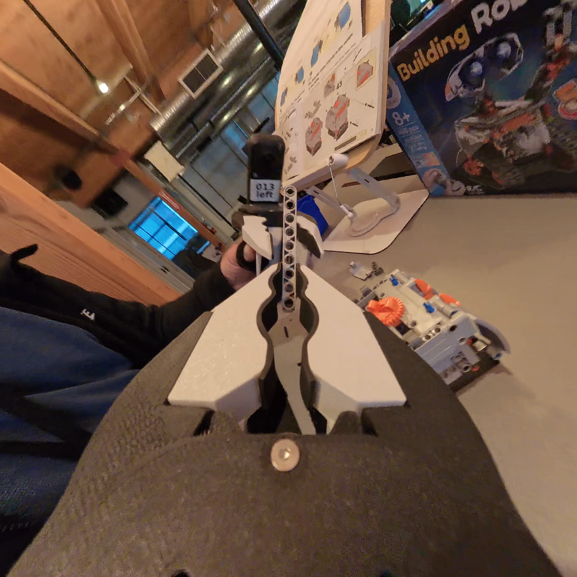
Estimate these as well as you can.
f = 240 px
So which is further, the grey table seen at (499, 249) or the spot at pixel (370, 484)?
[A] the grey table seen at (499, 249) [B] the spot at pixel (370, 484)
A
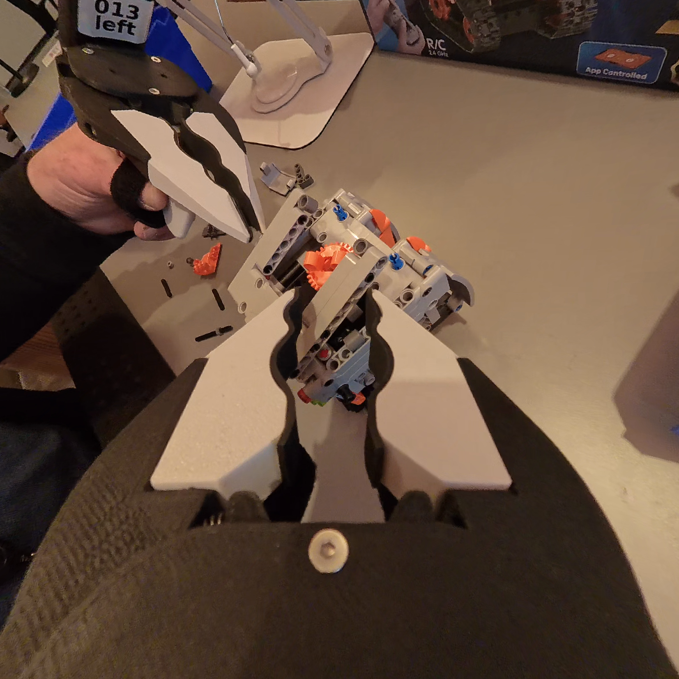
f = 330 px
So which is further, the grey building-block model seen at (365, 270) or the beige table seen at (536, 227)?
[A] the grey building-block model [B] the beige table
B
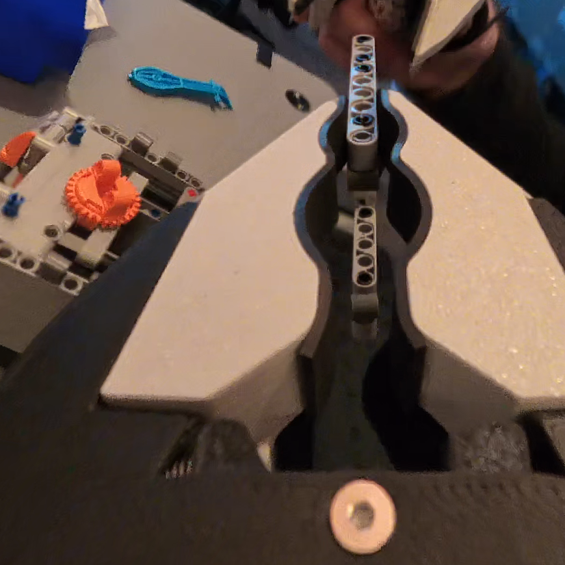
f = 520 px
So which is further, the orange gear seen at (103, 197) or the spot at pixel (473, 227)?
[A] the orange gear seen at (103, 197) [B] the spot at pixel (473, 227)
A
